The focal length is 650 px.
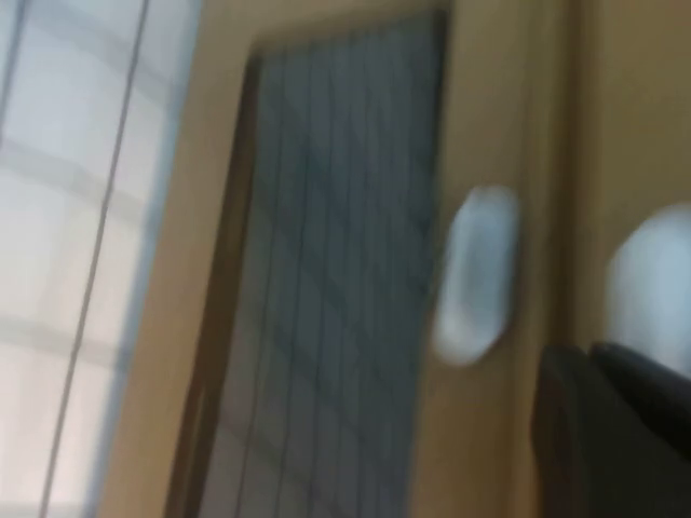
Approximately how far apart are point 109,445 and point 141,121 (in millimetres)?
127

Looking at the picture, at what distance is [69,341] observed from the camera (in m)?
0.229

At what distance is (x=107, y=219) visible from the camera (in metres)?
0.247

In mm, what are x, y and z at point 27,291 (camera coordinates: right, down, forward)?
(-103, 9, 218)

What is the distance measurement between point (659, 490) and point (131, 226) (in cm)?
21.8

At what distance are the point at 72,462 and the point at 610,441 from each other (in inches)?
7.49

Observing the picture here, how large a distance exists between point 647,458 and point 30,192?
20.6cm

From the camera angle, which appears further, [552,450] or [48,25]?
[48,25]

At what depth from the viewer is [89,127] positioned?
0.245 metres

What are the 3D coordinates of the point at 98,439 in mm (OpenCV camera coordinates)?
(-83, 61, 231)

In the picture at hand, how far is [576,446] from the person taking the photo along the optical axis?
88 millimetres

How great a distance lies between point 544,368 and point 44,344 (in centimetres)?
17.3

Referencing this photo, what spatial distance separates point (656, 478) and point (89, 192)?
0.706 feet

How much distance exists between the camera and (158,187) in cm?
26.8

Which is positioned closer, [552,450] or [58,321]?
[552,450]

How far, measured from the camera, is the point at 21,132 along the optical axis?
0.729 feet

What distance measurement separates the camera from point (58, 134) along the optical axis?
0.234 meters

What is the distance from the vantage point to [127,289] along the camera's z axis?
0.249 meters

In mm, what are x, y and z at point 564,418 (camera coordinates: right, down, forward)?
(34, 23, 97)

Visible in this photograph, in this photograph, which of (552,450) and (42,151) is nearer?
(552,450)

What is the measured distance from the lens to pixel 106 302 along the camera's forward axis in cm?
24.2
